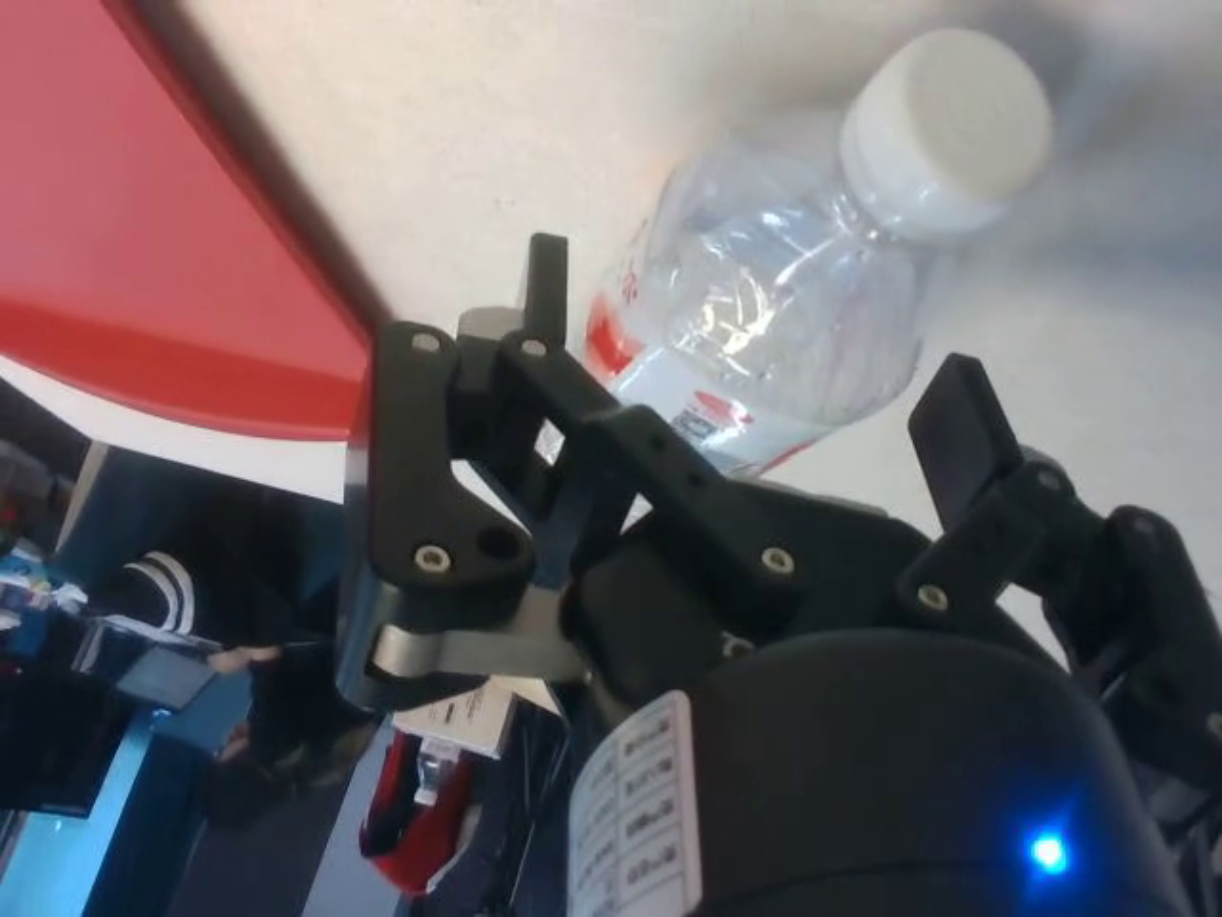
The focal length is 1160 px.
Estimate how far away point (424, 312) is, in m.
0.416
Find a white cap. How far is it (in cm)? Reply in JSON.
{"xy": [948, 132], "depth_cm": 18.9}
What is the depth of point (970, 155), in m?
0.189
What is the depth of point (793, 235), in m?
0.222
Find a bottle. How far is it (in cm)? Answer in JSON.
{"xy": [757, 316], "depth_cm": 23.2}
